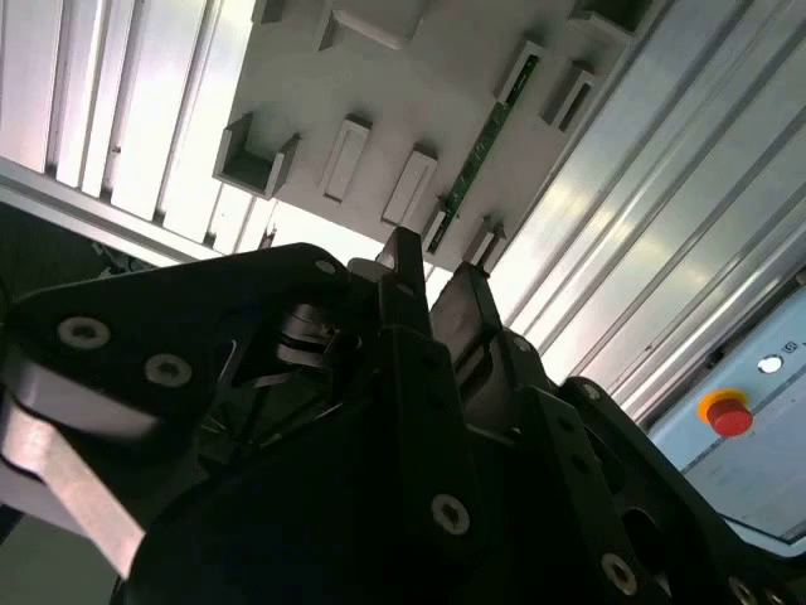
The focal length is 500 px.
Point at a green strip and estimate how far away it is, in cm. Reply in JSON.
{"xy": [485, 139], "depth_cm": 31.4}
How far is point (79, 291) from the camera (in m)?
0.077
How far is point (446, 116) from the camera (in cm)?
31.7
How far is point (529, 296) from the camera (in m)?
0.393
